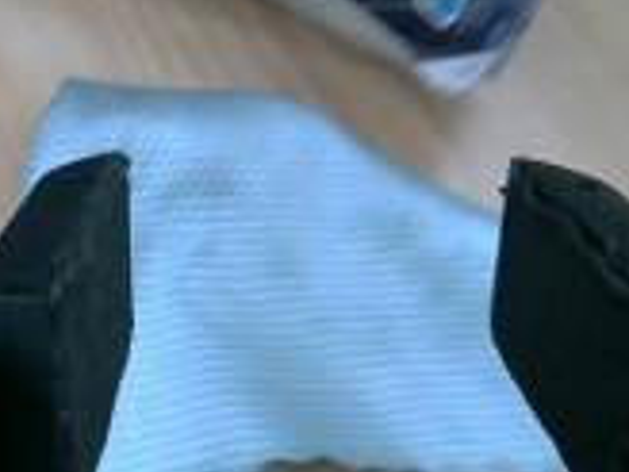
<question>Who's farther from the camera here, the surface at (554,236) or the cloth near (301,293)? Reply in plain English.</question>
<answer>From the camera's viewpoint, the farther of the surface at (554,236) and the cloth near (301,293) is the cloth near (301,293).</answer>
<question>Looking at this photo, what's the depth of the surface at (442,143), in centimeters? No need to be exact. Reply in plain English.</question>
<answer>From the viewpoint of this photo, the surface at (442,143) is 25 centimeters away.</answer>
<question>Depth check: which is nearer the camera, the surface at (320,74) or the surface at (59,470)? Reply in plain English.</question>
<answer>Between the surface at (320,74) and the surface at (59,470), the one closer to the camera is the surface at (59,470).</answer>
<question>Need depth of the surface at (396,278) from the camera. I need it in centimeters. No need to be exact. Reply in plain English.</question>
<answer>The photo places the surface at (396,278) at a depth of 23 centimeters.</answer>
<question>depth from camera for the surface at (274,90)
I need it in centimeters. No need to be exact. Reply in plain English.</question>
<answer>The surface at (274,90) is at a depth of 25 centimeters.</answer>
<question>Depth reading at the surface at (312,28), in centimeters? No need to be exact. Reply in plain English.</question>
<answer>In this image, the depth of the surface at (312,28) is roughly 26 centimeters.</answer>
